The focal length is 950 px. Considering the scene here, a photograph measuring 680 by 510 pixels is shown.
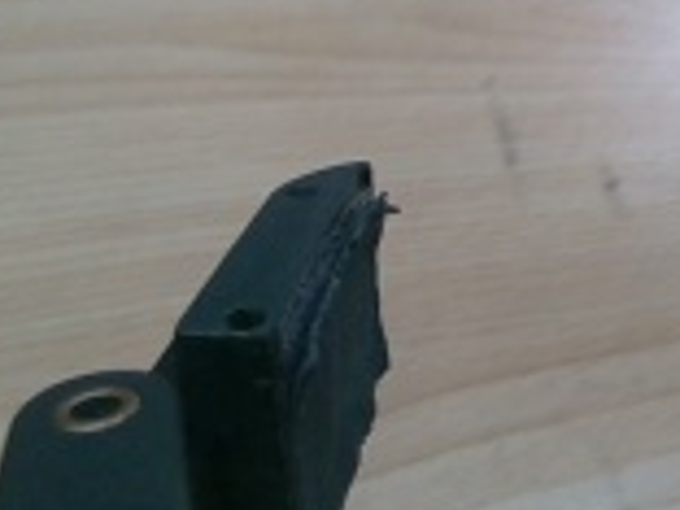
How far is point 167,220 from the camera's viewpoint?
20.6 cm

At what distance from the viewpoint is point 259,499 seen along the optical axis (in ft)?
0.253

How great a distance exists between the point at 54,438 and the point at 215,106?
165 millimetres

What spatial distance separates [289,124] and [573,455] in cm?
10.0

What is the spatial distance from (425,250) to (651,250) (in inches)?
1.93

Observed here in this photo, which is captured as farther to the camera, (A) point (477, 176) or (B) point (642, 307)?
(A) point (477, 176)

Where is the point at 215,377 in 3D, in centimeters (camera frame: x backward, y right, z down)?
(-7.4, -0.9, 0.9)

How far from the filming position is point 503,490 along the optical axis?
0.167m

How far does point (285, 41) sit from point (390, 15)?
2.9 cm

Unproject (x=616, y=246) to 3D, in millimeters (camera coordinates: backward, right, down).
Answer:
(-199, 60, -2)

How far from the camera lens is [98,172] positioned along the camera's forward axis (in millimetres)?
214

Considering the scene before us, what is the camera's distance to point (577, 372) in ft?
0.591

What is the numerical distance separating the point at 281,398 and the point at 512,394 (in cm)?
11.2

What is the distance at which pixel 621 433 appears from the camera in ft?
0.564

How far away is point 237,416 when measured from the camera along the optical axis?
75mm

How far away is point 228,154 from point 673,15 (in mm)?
127

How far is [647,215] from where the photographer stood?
0.667 ft

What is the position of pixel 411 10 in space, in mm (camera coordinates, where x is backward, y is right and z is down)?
(-248, 19, -65)

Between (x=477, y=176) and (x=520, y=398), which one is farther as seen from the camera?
(x=477, y=176)

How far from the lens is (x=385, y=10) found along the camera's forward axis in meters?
0.248
